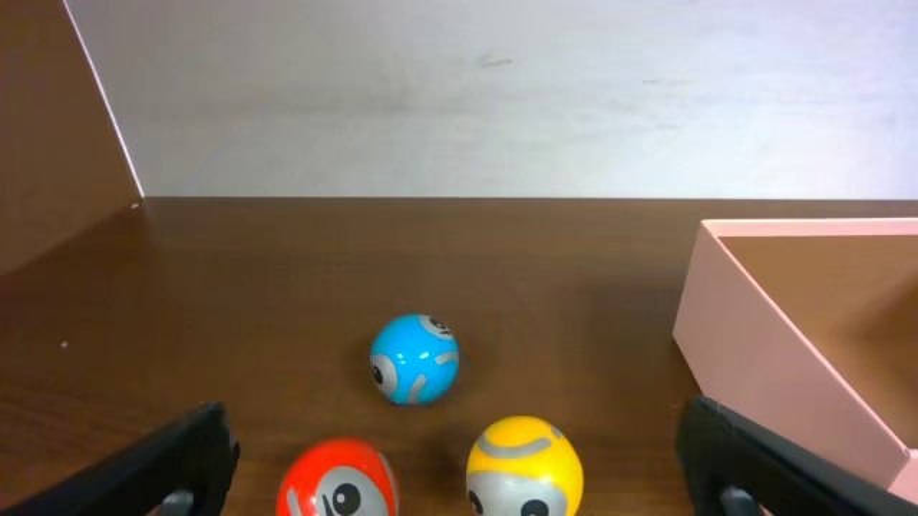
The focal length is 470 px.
<question>If the yellow ball at column 524, row 472 is handed over to where the red ball at column 339, row 482 sits, which way does it travel in the image, left or right?</question>
<answer>Left</answer>
<question>If the image is revealed gradually from the bottom up, which of the blue ball at column 416, row 349 or the red ball at column 339, row 482 appears first?</question>
<answer>The red ball</answer>
<question>If you swept your eyes down from the top edge of the picture, which of the blue ball at column 416, row 349 or the yellow ball at column 524, row 472 would you come to first?</question>
<answer>The blue ball</answer>
<question>If objects are stored in an array ordered by image column, with index 0 at the left, which gets the last index: the yellow ball at column 524, row 472 or the red ball at column 339, row 482?</question>
<answer>The yellow ball</answer>
